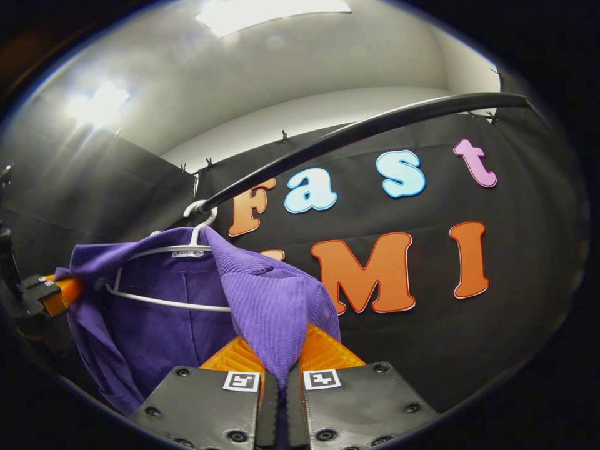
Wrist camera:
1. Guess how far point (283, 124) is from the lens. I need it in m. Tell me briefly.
Looks like 1.53 metres.
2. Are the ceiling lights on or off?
On
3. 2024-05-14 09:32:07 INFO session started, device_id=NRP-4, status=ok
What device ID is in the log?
The device ID in the log is NRP-4.
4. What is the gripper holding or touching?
A purple garment
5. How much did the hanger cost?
Can't tell from the photo
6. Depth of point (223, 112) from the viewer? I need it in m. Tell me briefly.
The camera is 1.71 metres from point (223, 112).
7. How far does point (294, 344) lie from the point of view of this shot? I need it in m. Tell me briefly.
It's 0.09 metres away.
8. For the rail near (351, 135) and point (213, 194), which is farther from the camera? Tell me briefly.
Point (213, 194) is further.
